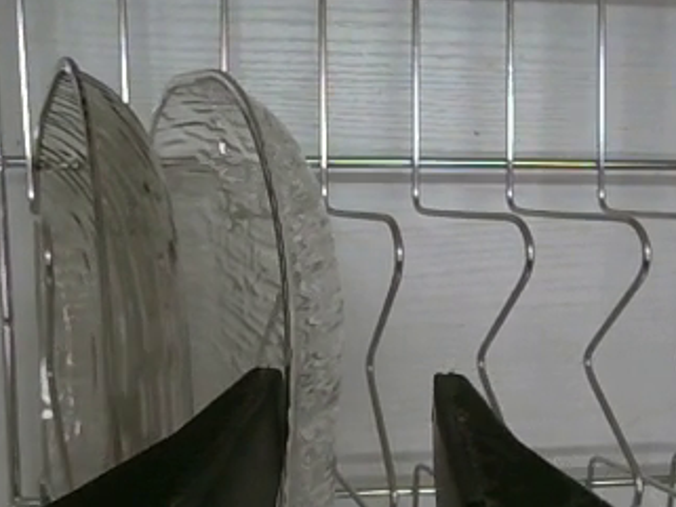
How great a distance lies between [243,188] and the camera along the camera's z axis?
16.8cm

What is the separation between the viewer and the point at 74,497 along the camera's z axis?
8.9 centimetres

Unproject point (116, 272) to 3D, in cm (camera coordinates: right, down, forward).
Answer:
(-4.3, 0.4, 16.3)

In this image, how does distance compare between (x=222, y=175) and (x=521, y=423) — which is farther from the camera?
(x=521, y=423)

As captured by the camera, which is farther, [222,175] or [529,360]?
[529,360]

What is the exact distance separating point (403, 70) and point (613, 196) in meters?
0.088

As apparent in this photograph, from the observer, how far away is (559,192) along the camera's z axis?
11.48 inches

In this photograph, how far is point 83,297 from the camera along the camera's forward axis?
180 millimetres

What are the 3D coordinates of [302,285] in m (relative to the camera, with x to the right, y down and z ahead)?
(-0.006, 0.006, 0.153)

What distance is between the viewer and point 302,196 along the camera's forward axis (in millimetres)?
162

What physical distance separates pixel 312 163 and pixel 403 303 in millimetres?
58

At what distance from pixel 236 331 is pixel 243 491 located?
0.064 metres

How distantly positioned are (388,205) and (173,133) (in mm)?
120

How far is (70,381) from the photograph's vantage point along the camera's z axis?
183 mm

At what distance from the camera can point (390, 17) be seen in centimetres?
28.4

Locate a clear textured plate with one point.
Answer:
(281, 236)

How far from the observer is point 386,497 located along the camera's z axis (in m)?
0.297

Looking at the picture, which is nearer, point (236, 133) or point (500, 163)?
point (236, 133)
